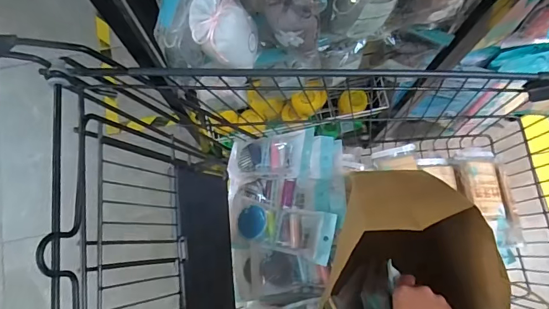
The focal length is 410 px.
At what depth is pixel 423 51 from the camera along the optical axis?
0.699 meters

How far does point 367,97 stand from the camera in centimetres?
100.1

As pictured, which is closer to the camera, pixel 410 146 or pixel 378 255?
pixel 378 255

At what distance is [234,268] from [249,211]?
11.1 centimetres

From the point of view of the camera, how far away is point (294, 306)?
2.495 feet

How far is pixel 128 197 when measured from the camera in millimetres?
637

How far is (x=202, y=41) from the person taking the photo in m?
0.510

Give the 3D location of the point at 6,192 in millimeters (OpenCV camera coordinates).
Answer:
(-877, 126, 1335)

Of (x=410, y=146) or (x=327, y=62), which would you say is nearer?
(x=327, y=62)

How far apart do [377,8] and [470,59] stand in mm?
464

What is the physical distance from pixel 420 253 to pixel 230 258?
34.1 centimetres

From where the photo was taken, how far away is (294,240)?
74.3 cm

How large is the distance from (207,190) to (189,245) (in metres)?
0.108

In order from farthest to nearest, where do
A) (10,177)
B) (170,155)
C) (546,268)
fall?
(10,177)
(546,268)
(170,155)

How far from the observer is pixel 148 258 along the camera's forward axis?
594mm

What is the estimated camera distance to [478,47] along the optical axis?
2.752ft

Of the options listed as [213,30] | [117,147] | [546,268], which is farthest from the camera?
[546,268]

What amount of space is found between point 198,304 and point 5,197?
1033 mm

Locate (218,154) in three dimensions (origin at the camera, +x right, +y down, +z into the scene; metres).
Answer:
(-0.117, -0.001, 0.861)

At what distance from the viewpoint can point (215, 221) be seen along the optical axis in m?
0.716

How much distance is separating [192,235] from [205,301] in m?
0.105

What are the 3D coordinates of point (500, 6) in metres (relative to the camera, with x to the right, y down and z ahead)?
(0.319, -0.208, 0.576)
